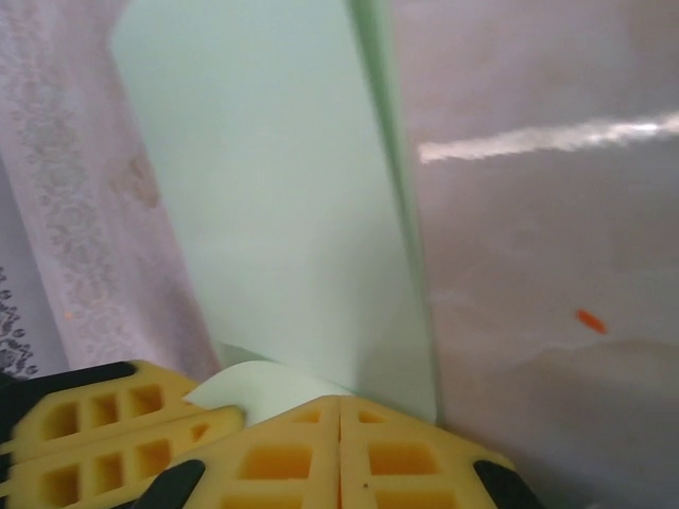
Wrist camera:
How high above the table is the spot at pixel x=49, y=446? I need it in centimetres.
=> 5.5
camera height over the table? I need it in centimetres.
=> 5.7
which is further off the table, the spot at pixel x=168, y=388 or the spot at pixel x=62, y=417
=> spot at pixel x=62, y=417
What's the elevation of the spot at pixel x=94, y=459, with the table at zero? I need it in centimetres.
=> 4.7
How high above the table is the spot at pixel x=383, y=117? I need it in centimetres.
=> 0.0
